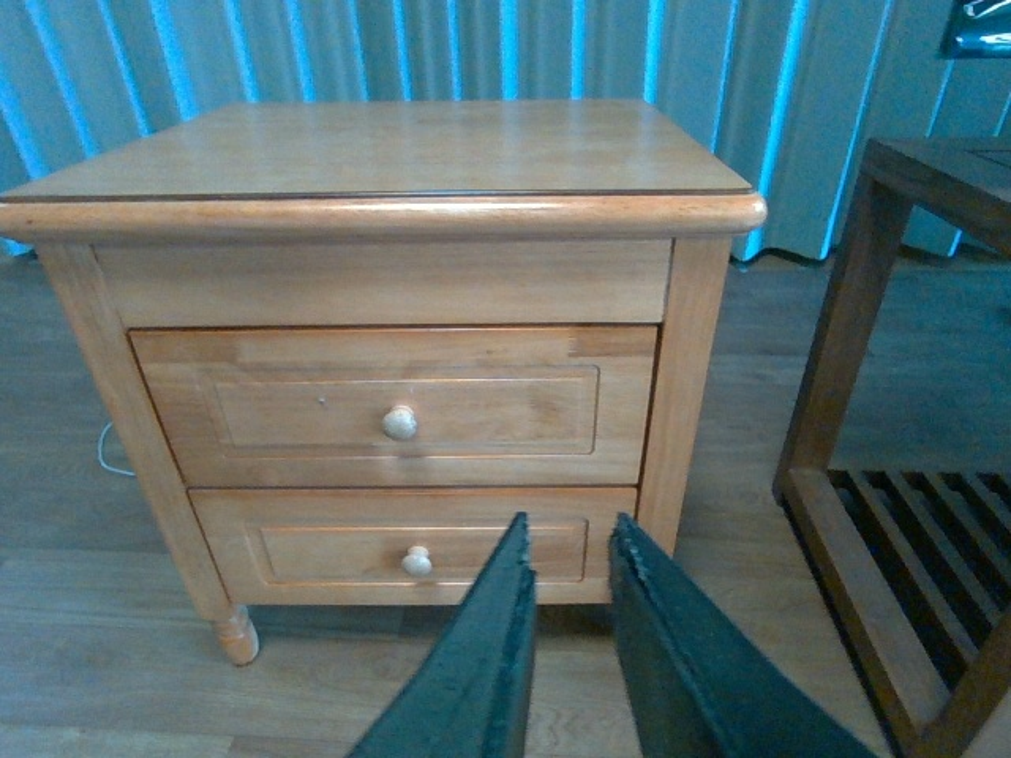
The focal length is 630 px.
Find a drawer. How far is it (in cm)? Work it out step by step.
Pixel: (272, 406)
Endpoints: (157, 409), (647, 405)
Size in pixels = √((647 − 157)² + (409 − 405)²) = 490 px
Actual size ≈ 36.7 cm
Distance = focal length × actual size ÷ size in pixels = 630 × 36.7 ÷ 490 = 47.2 cm
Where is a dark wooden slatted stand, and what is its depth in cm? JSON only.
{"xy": [907, 545], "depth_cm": 72.3}
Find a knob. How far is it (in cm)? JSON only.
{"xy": [416, 561], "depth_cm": 54.2}
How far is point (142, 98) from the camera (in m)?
1.36
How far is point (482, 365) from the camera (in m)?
0.45
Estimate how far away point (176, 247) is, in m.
0.40
